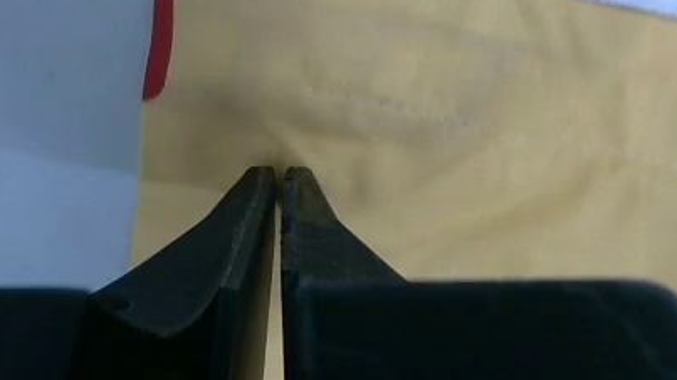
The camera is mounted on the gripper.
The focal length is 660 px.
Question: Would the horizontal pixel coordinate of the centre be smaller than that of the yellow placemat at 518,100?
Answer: Yes

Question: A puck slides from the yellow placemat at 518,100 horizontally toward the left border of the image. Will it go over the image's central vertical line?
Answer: Yes

